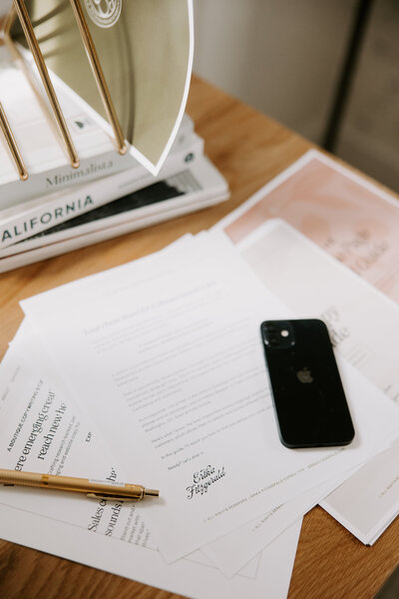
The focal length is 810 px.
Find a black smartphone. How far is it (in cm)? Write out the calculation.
Location: (305, 384)
Endpoints: (286, 320), (324, 446)
Size in the image = √((324 − 286)² + (446 − 320)²) = 132 px
Real size ≈ 12.4 cm
Distance = focal length × real size ÷ size in the image = 810 × 12.4 ÷ 132 = 76.1 cm
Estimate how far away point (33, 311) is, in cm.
80.6
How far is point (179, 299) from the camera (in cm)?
82.9
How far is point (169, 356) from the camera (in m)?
0.785
